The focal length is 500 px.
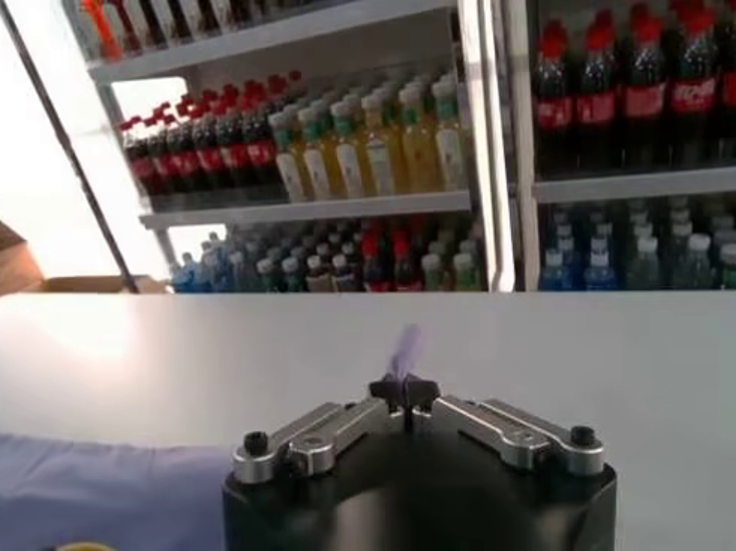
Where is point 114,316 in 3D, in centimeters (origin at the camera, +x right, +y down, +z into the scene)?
(-30.3, 5.0, 60.8)

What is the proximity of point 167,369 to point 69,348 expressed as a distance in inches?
6.50

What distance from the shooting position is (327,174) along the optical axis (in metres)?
1.06

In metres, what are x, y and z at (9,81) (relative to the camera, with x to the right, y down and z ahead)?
(-1.524, -0.826, 2.184)

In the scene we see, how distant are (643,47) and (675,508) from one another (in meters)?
0.75

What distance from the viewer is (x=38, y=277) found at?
2.54 metres

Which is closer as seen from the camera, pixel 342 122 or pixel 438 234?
pixel 342 122

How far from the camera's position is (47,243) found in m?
2.63

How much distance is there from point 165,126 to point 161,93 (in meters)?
0.69

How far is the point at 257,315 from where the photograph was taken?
20.83 inches

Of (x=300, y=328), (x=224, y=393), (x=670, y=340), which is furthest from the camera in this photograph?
(x=300, y=328)

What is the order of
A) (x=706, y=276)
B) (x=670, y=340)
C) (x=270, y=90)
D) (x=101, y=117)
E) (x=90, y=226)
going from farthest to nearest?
(x=90, y=226)
(x=101, y=117)
(x=270, y=90)
(x=706, y=276)
(x=670, y=340)

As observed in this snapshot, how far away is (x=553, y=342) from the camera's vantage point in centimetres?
38.0

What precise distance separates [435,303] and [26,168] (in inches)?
103.44

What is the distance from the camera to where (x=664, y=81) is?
0.77 m

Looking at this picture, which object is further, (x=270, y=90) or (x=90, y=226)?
(x=90, y=226)

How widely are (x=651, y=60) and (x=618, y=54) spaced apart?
67 mm

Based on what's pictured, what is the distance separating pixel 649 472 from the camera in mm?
265

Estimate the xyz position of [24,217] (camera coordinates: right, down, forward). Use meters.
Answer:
(-1.754, -0.294, 2.613)

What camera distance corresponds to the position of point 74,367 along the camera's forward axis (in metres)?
0.52

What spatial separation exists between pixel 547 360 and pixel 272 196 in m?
0.89

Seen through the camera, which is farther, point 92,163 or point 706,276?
point 92,163

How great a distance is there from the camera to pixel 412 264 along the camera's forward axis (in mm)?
1068
